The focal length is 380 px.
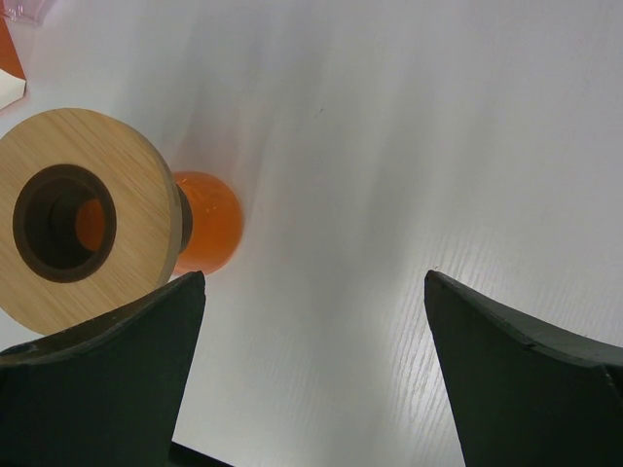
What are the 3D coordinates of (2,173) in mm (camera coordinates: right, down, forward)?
(-167, -33, 201)

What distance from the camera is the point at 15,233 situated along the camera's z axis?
20.0cm

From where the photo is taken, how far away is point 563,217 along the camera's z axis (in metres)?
0.279

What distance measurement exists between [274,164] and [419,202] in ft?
0.400

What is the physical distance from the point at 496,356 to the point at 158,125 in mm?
332

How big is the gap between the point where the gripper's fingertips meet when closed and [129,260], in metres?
0.100

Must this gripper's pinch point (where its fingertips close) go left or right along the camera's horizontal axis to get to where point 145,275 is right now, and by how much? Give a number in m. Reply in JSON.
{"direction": "left", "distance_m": 0.083}

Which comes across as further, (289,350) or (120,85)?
(120,85)

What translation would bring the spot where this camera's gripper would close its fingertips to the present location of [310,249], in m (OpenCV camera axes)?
(-0.004, -0.006, 0.164)

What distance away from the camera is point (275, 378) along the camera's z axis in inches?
12.59

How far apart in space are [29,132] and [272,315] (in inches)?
8.11

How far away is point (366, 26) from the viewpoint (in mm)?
303

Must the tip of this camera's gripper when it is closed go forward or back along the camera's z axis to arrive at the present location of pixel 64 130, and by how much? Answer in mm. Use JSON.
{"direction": "forward", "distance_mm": 45}

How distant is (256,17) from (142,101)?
0.409 feet

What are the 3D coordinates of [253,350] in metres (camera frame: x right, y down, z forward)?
(-0.053, 0.098, 0.323)

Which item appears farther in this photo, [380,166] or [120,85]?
[120,85]

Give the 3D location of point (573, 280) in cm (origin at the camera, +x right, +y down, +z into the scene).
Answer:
(19.1, 3.3, 27.8)

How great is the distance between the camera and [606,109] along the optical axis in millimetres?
273

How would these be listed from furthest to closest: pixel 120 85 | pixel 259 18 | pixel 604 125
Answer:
pixel 120 85 → pixel 259 18 → pixel 604 125

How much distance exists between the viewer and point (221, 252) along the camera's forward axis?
12.13 inches

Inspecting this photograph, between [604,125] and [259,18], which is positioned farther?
[259,18]

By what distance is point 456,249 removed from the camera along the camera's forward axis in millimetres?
293

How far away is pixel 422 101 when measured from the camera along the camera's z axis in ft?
0.971

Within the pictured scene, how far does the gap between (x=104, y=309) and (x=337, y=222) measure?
178mm

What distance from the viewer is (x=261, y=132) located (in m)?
0.320

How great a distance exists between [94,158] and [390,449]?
0.969 feet

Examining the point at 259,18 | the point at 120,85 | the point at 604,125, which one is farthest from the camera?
the point at 120,85
